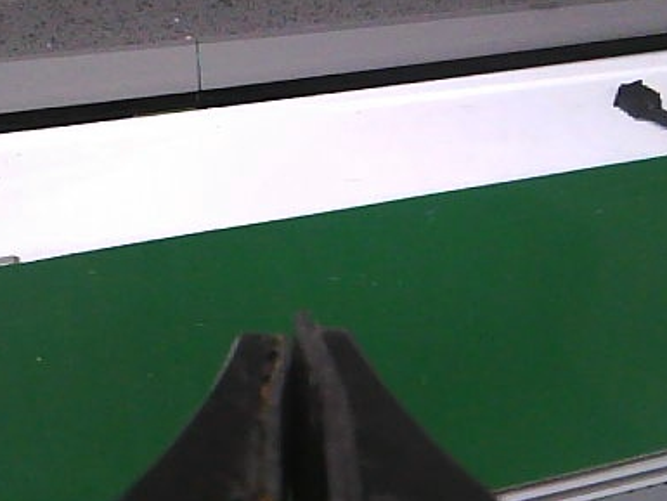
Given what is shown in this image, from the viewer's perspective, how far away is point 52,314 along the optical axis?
35.2 cm

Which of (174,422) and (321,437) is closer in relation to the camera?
(321,437)

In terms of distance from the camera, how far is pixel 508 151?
549 millimetres

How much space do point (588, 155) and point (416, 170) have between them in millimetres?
112

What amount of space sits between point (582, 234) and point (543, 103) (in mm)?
212

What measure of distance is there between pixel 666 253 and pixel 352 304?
145 millimetres

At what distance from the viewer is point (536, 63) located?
62.2 cm

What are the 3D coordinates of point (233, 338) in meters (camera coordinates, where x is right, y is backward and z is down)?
(-0.041, -0.350, 0.036)

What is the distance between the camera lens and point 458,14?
1.863 ft

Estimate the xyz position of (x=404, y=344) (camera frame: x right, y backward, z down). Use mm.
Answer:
(29, -351, 38)

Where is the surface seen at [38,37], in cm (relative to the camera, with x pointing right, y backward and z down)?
(-17.6, -49.5, -12.7)

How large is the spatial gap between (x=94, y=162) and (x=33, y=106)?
6.1 centimetres

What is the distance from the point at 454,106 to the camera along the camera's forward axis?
1.903ft

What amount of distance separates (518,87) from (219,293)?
12.68 inches

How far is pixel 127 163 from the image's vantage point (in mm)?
523

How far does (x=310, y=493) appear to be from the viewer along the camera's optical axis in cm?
10.6

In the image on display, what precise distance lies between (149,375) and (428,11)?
1.077 ft

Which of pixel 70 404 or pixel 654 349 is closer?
pixel 70 404

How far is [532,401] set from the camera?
336 millimetres

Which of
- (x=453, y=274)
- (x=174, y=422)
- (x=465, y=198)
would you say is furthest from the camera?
(x=465, y=198)

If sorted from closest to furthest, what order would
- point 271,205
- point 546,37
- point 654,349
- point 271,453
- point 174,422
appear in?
point 271,453
point 174,422
point 654,349
point 271,205
point 546,37

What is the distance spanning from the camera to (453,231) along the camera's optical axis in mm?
397

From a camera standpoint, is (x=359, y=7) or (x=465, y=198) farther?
(x=359, y=7)
